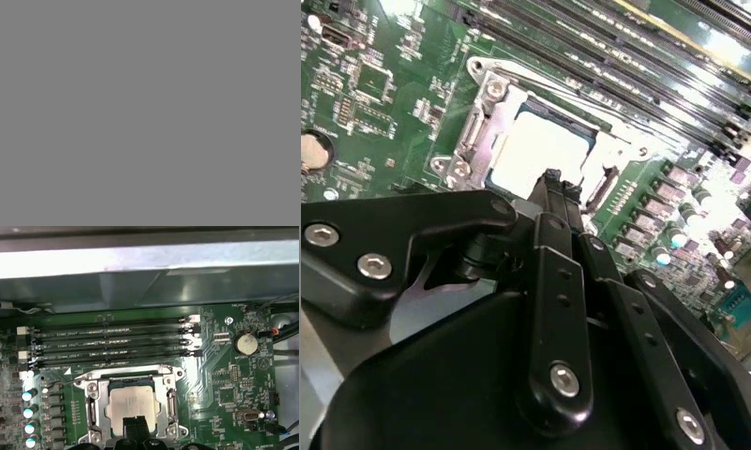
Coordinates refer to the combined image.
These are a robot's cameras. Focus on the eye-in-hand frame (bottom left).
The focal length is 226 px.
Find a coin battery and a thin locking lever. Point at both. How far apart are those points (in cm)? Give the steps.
Coin battery: pixel (246, 342), depth: about 21.1 cm
Thin locking lever: pixel (118, 372), depth: about 20.6 cm
Difference in the image plane: about 12.3 cm
Depth difference = 21.1 - 20.6 = 0.5 cm
Straight-line distance = sqrt(difference in the image plane^2 + depth difference^2) = sqrt(12.3^2 + 0.5^2) = 12.3 cm
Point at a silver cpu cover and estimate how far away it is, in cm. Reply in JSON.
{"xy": [171, 400], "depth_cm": 20.6}
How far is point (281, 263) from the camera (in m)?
0.06
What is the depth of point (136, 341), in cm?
20.8
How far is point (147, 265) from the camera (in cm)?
6.0
